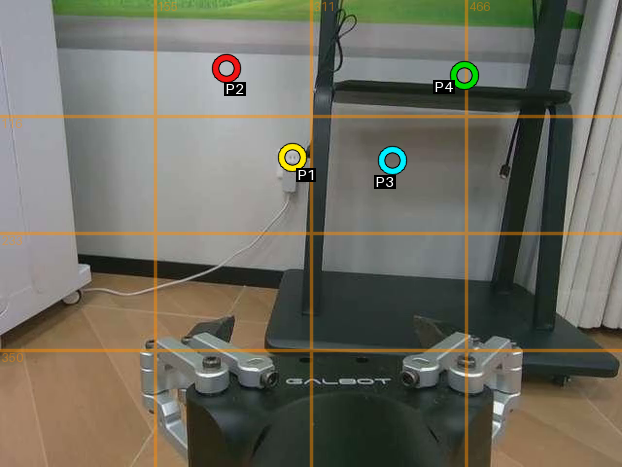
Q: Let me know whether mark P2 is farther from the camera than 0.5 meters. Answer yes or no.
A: Yes.
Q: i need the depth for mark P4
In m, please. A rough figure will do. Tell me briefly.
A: 1.03 meters from the camera.
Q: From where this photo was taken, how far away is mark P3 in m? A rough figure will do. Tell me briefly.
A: The depth is 1.10 meters.
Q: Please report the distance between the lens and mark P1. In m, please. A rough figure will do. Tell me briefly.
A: The camera is 1.11 meters from mark P1.
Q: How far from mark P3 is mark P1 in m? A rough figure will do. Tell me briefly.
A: Roughly 0.29 meters in a straight line.
